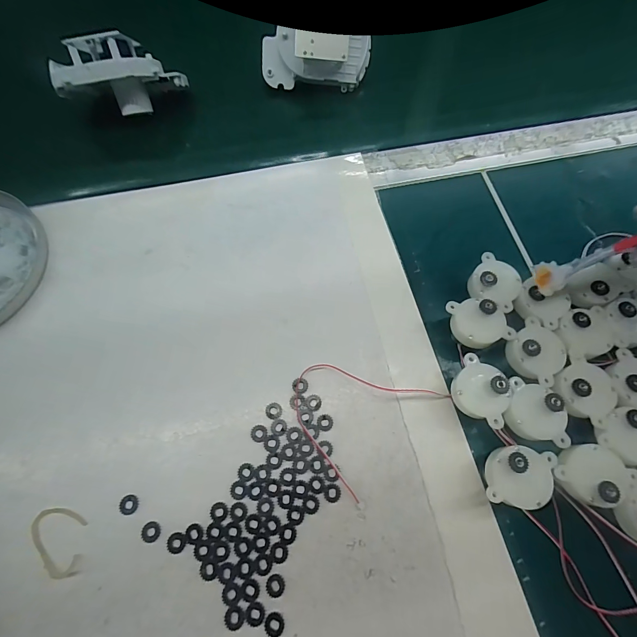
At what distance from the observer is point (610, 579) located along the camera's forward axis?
7.63 inches

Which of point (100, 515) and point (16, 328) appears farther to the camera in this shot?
point (16, 328)

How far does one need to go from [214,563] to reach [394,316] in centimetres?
19.0

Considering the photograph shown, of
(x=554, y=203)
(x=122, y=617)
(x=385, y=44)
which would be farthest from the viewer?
(x=385, y=44)

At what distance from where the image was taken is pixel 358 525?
0.204 m

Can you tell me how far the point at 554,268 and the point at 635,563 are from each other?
6.73 inches

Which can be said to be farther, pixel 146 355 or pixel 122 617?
pixel 146 355

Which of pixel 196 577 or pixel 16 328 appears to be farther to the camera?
pixel 16 328

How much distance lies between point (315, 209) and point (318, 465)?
19.6 cm

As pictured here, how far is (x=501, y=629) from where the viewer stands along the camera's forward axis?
7.36 inches

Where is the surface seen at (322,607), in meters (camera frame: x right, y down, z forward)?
(0.002, 0.157, 0.189)

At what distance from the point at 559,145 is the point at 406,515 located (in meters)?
0.338

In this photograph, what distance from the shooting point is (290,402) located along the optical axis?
23.0cm

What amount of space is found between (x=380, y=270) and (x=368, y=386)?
9.0 cm

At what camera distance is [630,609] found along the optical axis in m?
0.188

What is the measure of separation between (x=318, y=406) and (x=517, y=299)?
15.1 centimetres

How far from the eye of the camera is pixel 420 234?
28.2cm

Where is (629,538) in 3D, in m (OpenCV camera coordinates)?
(0.171, 0.120, 0.190)

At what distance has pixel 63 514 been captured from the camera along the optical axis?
203 millimetres

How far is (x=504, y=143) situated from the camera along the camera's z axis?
31.5 centimetres

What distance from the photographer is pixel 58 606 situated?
0.187 m

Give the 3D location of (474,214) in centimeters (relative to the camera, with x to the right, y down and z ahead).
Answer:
(13.0, -8.7, 28.9)

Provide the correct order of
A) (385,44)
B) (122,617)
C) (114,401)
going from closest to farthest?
(122,617), (114,401), (385,44)
